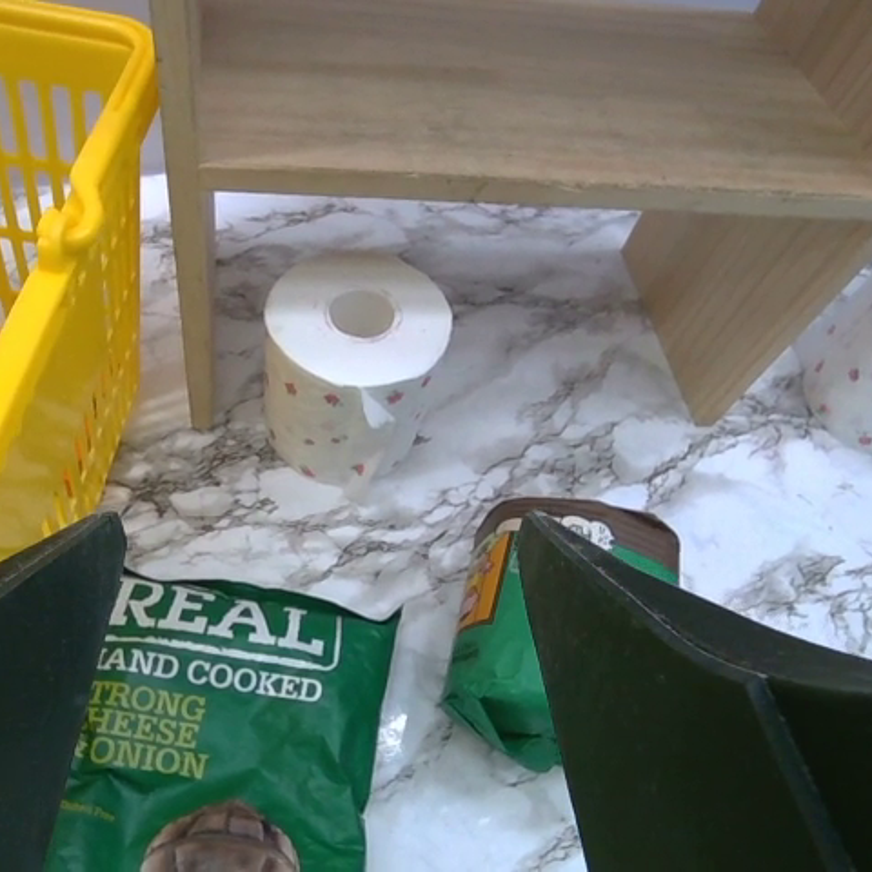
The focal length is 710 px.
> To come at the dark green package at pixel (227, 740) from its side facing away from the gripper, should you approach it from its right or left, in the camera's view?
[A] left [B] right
A
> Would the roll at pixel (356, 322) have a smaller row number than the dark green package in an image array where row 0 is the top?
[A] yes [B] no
A
